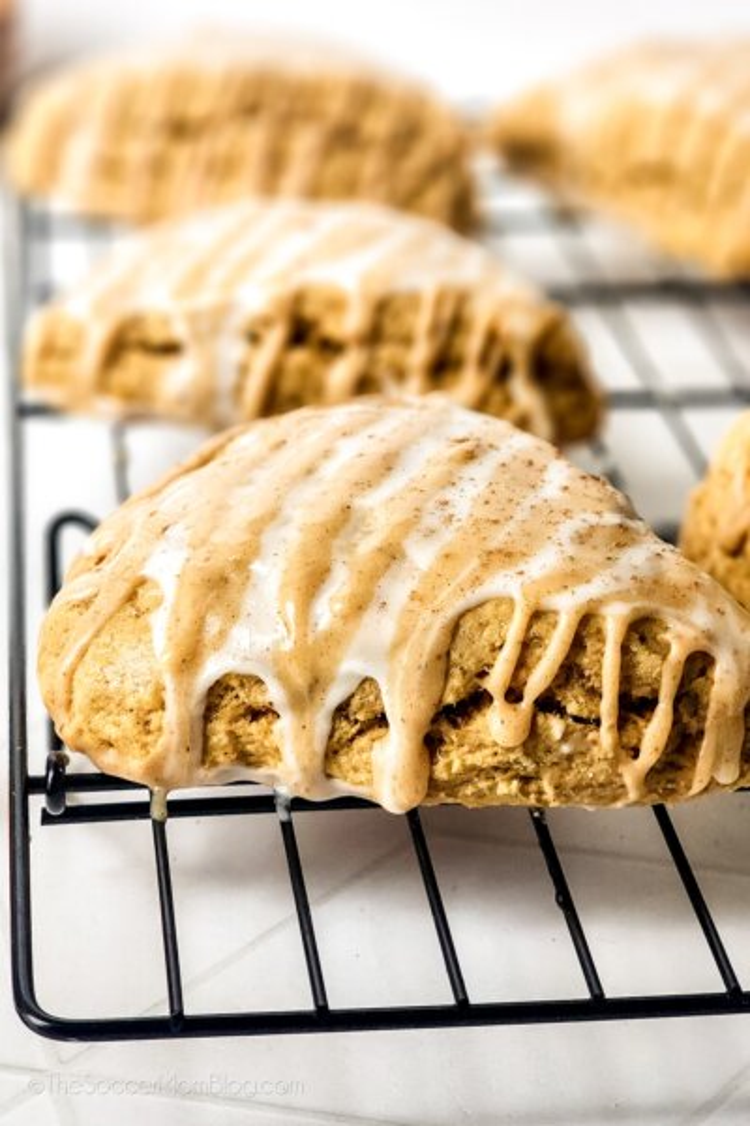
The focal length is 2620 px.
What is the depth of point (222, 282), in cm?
49.9
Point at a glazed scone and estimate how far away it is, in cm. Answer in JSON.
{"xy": [310, 319], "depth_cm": 49.9}
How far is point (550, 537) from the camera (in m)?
0.402
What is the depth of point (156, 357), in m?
0.503
